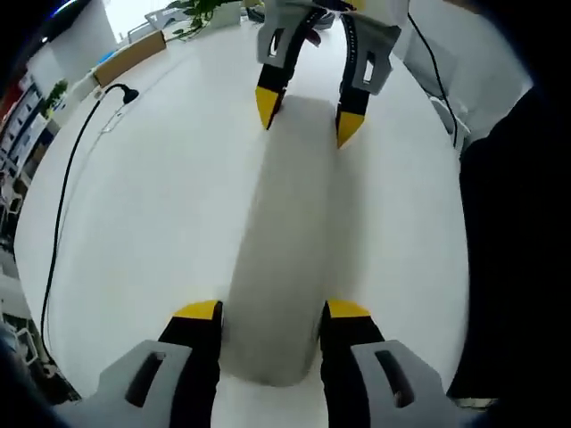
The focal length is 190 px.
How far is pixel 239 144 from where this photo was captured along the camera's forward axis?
0.17 m

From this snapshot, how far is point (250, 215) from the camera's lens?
0.14m

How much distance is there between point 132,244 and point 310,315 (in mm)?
163

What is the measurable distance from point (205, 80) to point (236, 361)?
0.36 m

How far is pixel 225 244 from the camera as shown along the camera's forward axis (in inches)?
5.39

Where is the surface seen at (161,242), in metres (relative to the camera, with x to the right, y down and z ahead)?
(-0.098, 0.023, 0.137)

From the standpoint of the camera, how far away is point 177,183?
0.16 meters

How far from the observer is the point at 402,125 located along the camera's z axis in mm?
194

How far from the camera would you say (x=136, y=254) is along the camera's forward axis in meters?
0.13

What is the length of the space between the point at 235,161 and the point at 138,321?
17.2 cm

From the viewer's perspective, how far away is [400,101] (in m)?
0.22

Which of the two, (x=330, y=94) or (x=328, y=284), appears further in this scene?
(x=330, y=94)

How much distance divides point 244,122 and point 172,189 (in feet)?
0.34

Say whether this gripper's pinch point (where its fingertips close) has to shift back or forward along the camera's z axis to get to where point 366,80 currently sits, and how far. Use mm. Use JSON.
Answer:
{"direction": "back", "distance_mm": 18}

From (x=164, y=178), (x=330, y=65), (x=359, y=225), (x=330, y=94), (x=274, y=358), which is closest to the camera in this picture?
(x=274, y=358)

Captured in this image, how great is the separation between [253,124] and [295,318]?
184 mm

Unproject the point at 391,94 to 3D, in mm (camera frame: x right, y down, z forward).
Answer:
(189, -201, 225)

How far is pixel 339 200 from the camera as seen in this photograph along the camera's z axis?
0.15 metres

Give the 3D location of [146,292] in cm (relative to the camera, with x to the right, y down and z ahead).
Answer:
(-11.0, 6.4, 12.1)

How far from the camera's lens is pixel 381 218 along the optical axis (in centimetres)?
14.4

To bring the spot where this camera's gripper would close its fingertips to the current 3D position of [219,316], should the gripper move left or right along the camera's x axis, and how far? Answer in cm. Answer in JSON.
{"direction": "left", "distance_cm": 3.2}

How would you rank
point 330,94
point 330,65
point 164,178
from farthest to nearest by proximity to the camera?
point 330,65
point 330,94
point 164,178

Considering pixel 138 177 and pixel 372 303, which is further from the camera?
pixel 138 177

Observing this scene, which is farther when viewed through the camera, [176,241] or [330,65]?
[330,65]

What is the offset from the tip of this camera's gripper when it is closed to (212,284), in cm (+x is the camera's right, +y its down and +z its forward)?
(-4.5, 0.0, 0.1)

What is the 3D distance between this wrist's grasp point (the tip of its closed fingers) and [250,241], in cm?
3.7

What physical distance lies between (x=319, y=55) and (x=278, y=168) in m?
0.32
